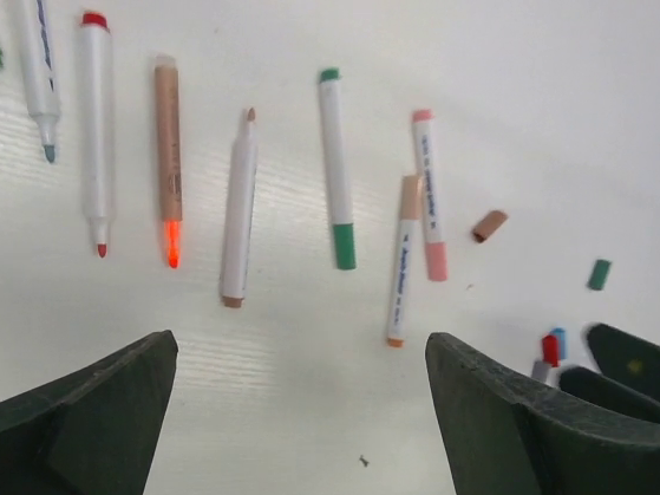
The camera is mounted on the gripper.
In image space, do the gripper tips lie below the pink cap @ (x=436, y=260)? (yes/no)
Yes.

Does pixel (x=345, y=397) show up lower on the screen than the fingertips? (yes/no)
Yes.

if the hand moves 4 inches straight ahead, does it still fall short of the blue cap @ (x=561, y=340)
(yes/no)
yes

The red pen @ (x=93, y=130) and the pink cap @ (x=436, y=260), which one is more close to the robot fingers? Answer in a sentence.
Of the two candidates, the red pen @ (x=93, y=130) and the pink cap @ (x=436, y=260), the one nearest the TCP is the red pen.

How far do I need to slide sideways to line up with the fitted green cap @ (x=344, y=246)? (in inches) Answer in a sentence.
In the left-right direction, the fitted green cap @ (x=344, y=246) is displaced from the claw by 0.9 inches to the right.

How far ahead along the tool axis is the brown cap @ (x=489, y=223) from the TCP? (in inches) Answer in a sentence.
The forward distance from the fingertips along the tool axis to the brown cap @ (x=489, y=223) is 7.3 inches.

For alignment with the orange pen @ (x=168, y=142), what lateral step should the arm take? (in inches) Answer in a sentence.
Seen from the wrist camera, the orange pen @ (x=168, y=142) is offset from the fingertips by 2.8 inches to the left.

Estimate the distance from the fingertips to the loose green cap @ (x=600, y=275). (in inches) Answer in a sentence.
The distance separating the loose green cap @ (x=600, y=275) from the fingertips is 16.5 inches.

